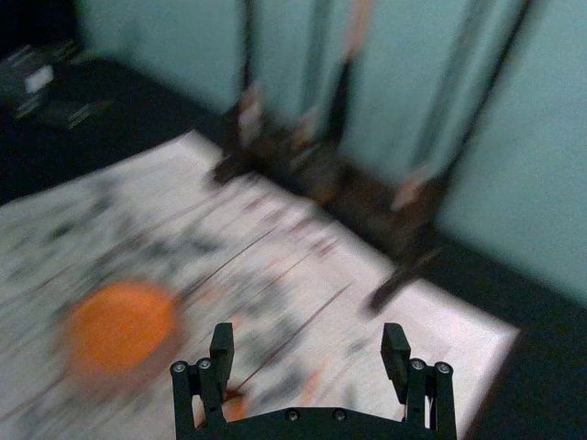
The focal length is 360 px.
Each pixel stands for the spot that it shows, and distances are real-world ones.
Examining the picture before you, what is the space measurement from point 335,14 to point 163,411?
17.15 inches

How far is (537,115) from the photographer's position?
1.082 feet

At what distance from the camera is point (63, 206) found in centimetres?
40.9

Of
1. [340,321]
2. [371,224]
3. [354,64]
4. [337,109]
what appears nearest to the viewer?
[354,64]

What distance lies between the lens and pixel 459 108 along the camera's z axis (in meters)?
0.372

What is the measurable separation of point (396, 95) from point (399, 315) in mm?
244

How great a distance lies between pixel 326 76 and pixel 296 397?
373 millimetres

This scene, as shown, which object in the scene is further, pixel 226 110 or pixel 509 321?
pixel 226 110

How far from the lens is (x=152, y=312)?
30.1 cm

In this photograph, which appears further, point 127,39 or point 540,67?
point 127,39

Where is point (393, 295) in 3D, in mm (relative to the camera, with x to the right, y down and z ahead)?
(95, 71, 337)

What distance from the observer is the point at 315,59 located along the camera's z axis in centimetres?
46.4

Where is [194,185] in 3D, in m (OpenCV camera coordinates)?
(-0.122, -0.044, 0.459)

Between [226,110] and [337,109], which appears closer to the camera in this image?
[337,109]

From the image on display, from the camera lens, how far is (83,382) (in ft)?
0.851

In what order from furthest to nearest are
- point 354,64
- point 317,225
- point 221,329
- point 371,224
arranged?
point 317,225 → point 371,224 → point 354,64 → point 221,329

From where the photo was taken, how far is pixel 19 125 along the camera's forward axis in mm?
530

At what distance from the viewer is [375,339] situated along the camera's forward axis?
314mm

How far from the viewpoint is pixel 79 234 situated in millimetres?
380

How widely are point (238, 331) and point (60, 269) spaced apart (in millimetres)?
186

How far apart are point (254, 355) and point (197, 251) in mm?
131

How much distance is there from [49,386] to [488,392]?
1.105ft

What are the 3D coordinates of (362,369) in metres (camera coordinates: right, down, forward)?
(0.058, 0.122, 0.293)
